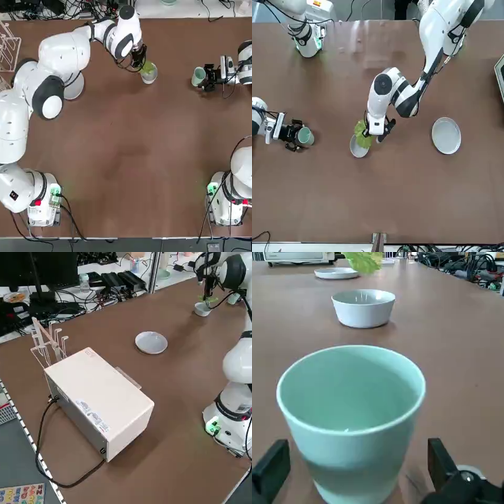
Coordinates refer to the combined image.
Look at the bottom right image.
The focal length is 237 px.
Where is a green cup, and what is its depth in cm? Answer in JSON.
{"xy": [351, 418], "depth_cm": 17.6}
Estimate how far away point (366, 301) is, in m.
0.482
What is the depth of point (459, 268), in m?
1.076
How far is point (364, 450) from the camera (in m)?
0.104
